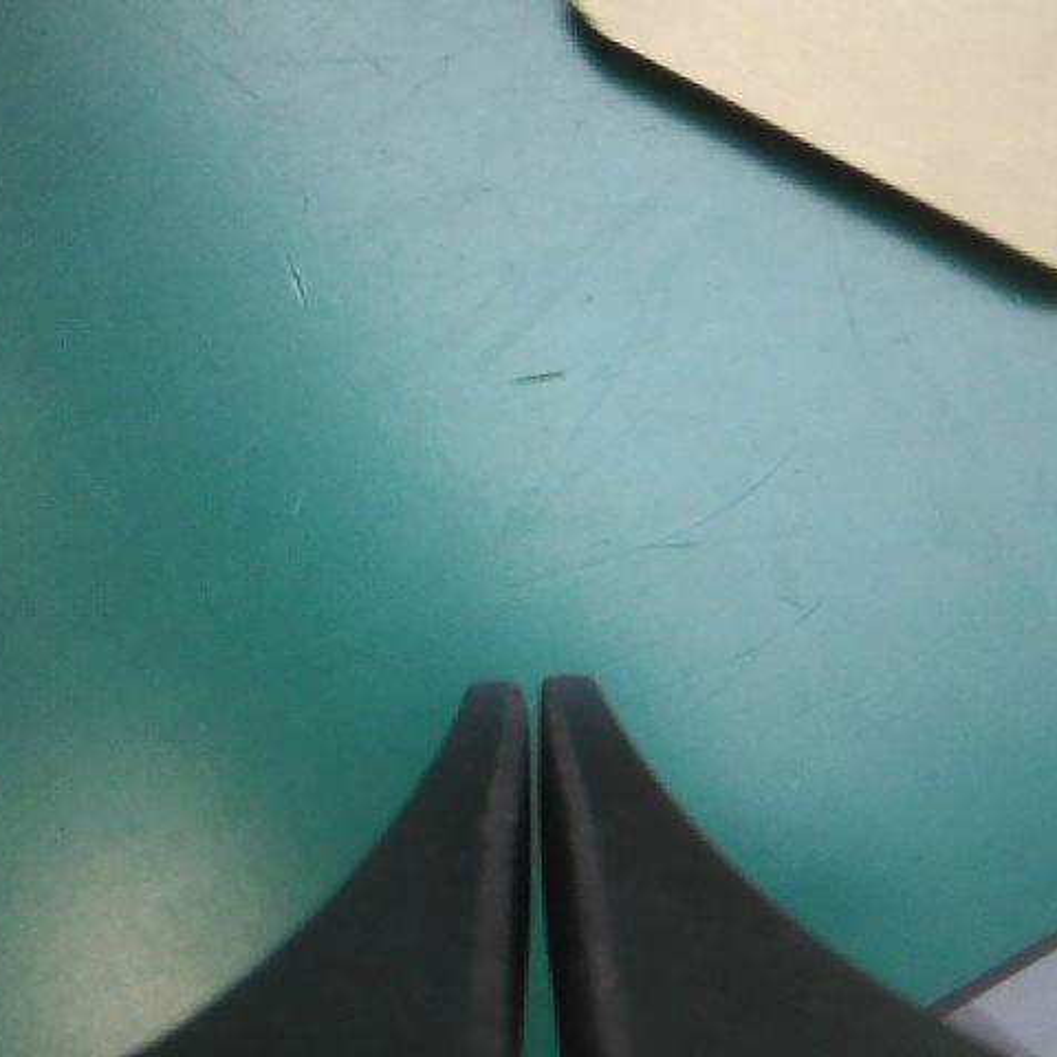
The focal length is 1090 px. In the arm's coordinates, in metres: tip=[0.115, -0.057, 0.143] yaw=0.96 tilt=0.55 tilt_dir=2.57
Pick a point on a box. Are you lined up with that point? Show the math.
Box: at (972, 133)
Spot straight below the gripper: (544, 726)
Offset right in the image: about 0.089 m
Offset up in the image: about 0.114 m
Image right, in the arm's axes = (cos(yaw), sin(yaw)) = (cos(0.96), sin(0.96)) = (0.574, 0.819)
Image up, in the arm's axes = (-sin(yaw), cos(yaw)) = (-0.819, 0.574)
Move = offset right * image right + offset up * image up = 0.089 * (0.574, 0.819) + 0.114 * (-0.819, 0.574) = (-0.042, 0.138) m
New position = tip + move = (0.115, -0.057) + (-0.042, 0.138) = (0.073, 0.081) m
Distance to move = sqrt((-0.042)^2 + 0.138^2) = 0.144 m
Lined up (within 0.02 m)? 0.144 >= 0.02, so no
